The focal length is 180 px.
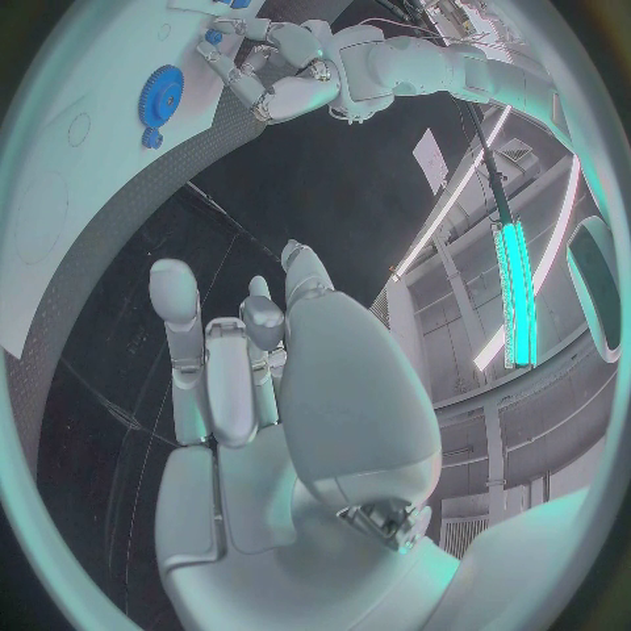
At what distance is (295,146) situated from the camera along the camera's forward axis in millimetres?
702

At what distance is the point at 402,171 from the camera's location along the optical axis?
2.677 ft

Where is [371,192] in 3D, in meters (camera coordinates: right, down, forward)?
(0.342, -0.542, 0.858)

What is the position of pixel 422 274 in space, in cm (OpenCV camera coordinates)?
(221.3, -64.0, 302.7)

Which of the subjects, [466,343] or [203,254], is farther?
[466,343]

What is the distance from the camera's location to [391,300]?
2332 mm

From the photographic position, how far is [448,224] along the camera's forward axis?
2799 millimetres

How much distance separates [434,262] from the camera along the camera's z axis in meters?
2.731

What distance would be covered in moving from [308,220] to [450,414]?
82.92 inches

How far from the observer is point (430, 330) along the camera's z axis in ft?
9.223

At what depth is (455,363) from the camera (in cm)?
209.1

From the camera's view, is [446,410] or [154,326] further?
[446,410]

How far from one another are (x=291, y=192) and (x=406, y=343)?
7.351 feet

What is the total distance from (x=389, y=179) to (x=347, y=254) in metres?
0.437

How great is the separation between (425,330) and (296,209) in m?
3.141

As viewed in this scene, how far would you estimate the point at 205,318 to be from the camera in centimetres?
64.9

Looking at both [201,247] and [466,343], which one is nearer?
[201,247]

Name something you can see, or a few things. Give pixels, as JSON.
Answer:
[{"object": "gear", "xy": [162, 92]}]
